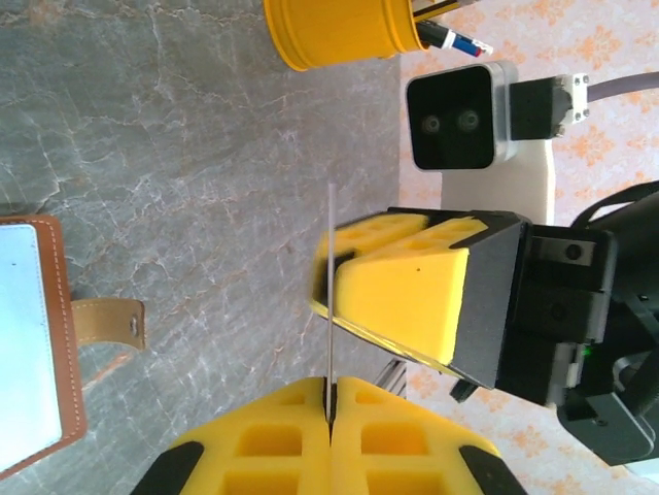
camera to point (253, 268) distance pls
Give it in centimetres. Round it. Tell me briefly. From where the picture was taken, point (253, 268) is about 32 cm away.
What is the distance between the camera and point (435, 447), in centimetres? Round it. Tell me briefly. Point (435, 447) lies at roughly 6 cm from the camera.
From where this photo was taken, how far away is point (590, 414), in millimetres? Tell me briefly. The range from the camera to point (590, 414) is 217 mm.
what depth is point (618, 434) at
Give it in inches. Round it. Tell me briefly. From the lens, point (618, 434) is about 8 in away.
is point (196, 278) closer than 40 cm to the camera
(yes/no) yes
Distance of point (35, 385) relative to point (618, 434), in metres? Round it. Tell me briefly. Point (618, 434) and point (35, 385) sit about 0.28 m from each other.
